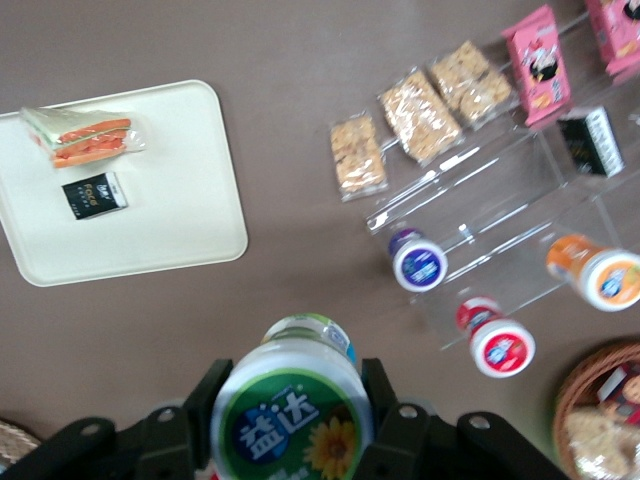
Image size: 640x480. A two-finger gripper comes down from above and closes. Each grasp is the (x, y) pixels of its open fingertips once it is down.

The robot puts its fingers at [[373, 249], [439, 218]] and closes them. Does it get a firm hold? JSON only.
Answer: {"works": false, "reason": "slips"}

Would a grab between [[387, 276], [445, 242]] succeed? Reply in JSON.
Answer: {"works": true}

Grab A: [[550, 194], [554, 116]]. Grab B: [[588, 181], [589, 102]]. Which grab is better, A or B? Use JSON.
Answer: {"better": "B", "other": "slips"}

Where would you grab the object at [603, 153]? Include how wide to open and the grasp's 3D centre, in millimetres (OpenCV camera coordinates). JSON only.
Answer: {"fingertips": [[552, 150], [616, 119]], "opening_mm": 74, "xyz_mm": [292, -119, 429]}

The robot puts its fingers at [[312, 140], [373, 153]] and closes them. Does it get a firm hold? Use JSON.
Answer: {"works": false, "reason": "finger_hits_object"}

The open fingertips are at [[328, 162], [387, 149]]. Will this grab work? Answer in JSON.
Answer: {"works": true}

